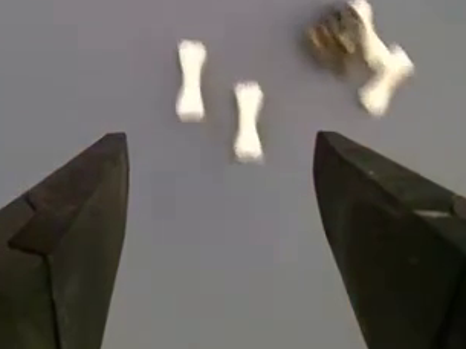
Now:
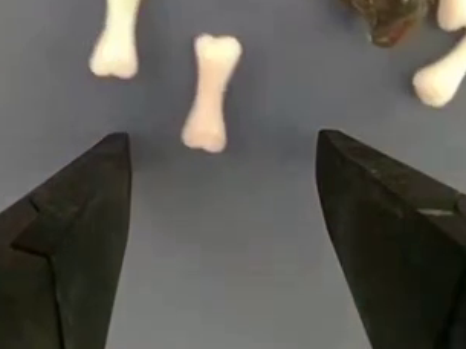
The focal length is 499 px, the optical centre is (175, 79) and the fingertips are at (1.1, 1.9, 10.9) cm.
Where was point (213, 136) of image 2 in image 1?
[253, 149]
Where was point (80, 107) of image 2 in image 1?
[172, 147]
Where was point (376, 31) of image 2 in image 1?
[336, 70]
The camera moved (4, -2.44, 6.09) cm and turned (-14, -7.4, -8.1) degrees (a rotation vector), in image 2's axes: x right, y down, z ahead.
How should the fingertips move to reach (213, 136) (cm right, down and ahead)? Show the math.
Same point in image 1: (253, 149)
Lens distortion: small
Without the rotation = (253, 149) rotated by (14, 7.4, 8.1) degrees = (318, 42)
Shift in x = 318 - 213 = 105 px
Pixels from centre = 318 - 175 = 143 px
Depth = (focal length · move right - pixels from centre · move ahead) / shift = (499 · 4 - 143 · 6.09) / 105 = (1996 - 870.87) / 105 = 1125.13 / 105 = 10.7 cm
Right of the camera = (x - centre x) · depth / focal length = (213 - 175) · 10.7 / 499 = 0.8 cm
Down from the camera = (y - centre y) · depth / focal length = (136 - 79) · 10.7 / 499 = 1.2 cm
Offset = (right, down, depth) - fingertips = (0.8, 1.2, 10.7) - (1.1, 1.9, 10.9) = (-0.3, -0.7, -0.2) cm
If I closed now, would that point be between the fingertips? yes
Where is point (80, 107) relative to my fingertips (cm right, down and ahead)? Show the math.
Same point in image 1: (172, 147)
Lens distortion: small
Without the rotation = (172, 147) rotated by (14, 7.4, 8.1) degrees = (236, 28)
Shift in x = 236 - 80 = 156 px
Pixels from centre = 236 - 175 = 61 px
Depth = (focal length · move right - pixels from centre · move ahead) / shift = (499 · 4 - 61 · 6.09) / 156 = (1996 - 371.49) / 156 = 1624.51 / 156 = 10.4 cm
Right of the camera = (x - centre x) · depth / focal length = (80 - 175) · 10.4 / 499 = -2.0 cm
Down from the camera = (y - centre y) · depth / focal length = (107 - 79) · 10.4 / 499 = 0.6 cm
Offset = (right, down, depth) - fingertips = (-2.0, 0.6, 10.4) - (1.1, 1.9, 10.9) = (-3.1, -1.3, -0.5) cm
If I closed now, would that point be between the fingertips? maybe
